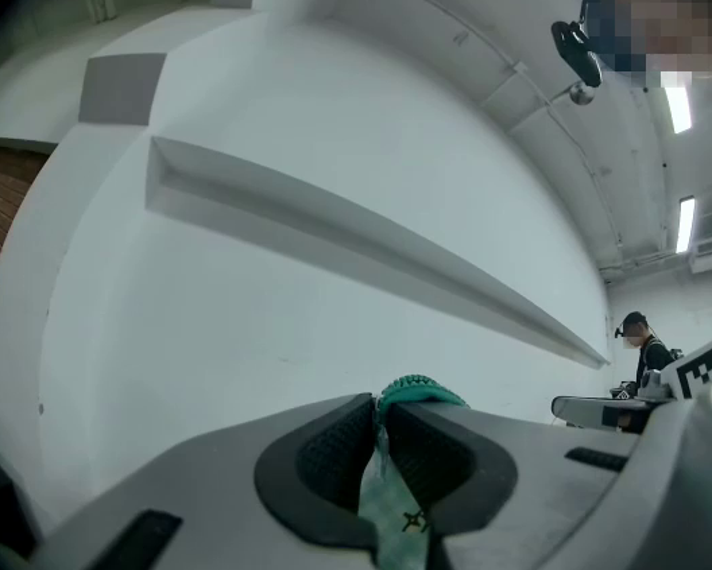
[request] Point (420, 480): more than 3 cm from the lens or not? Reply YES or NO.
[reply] YES
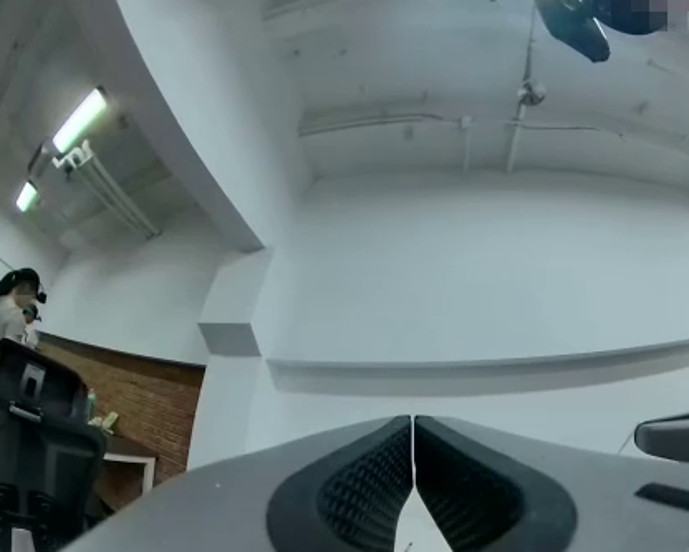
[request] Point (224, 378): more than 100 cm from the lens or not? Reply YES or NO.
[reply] YES
